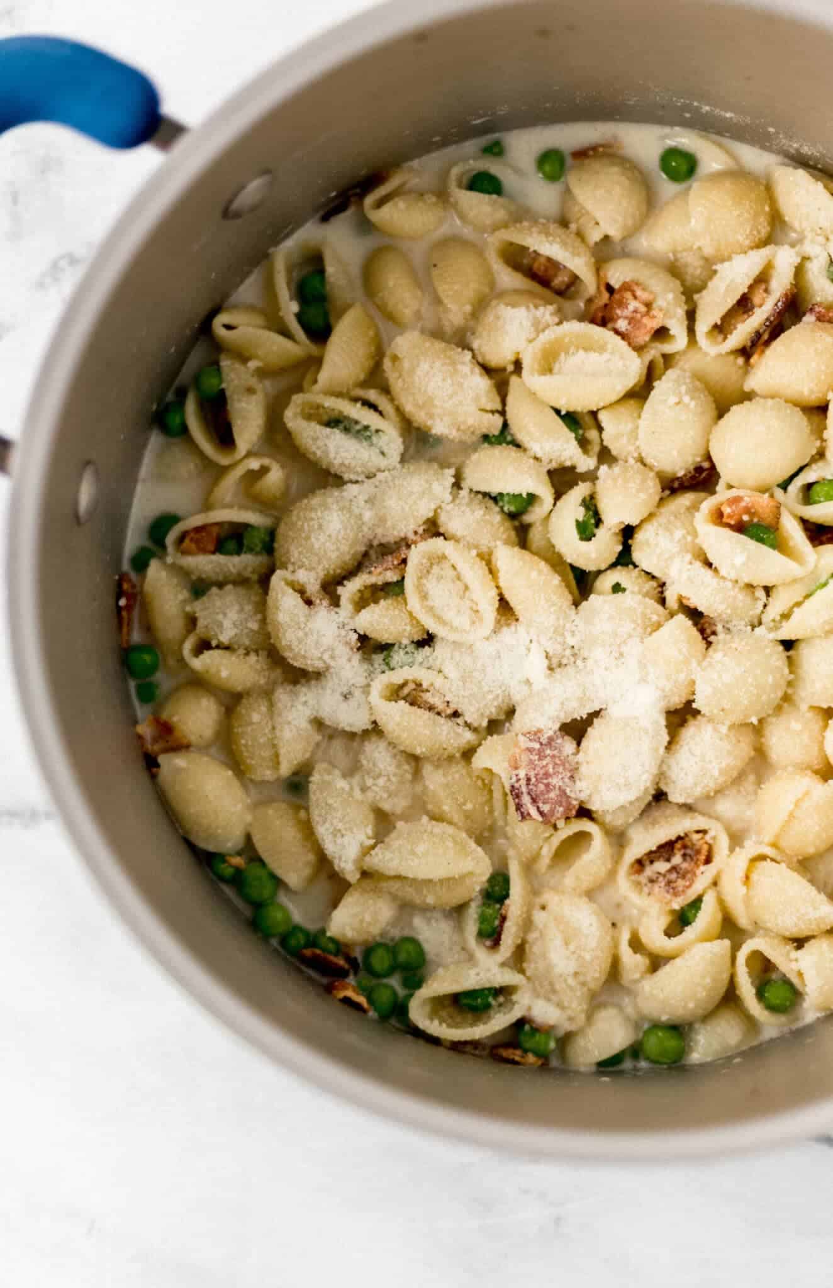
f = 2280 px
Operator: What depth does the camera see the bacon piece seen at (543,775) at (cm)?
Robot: 52.2 cm
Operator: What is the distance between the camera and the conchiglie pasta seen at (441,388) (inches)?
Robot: 20.7 in
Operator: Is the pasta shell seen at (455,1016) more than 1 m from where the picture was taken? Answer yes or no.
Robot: no
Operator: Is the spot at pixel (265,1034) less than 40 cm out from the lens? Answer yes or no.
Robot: no
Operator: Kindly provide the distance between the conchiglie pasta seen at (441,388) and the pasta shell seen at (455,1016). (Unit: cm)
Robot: 14.8 cm
